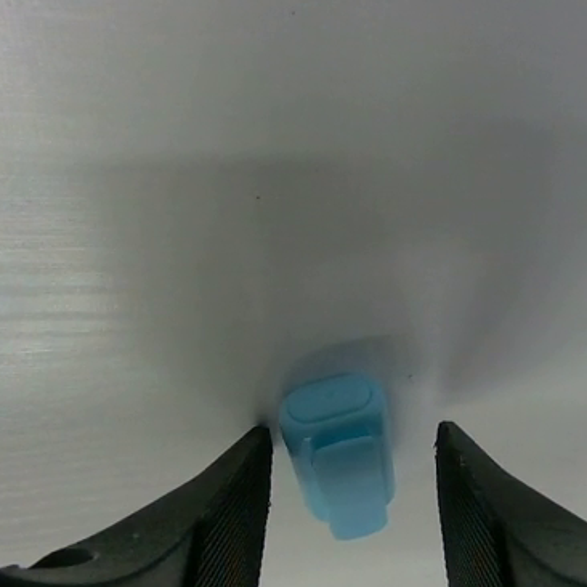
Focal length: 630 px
Input: Robot, is the light blue pen cap located at (334, 421) under 4 centimeters from your finger tips?
A. Yes
B. No
Output: A
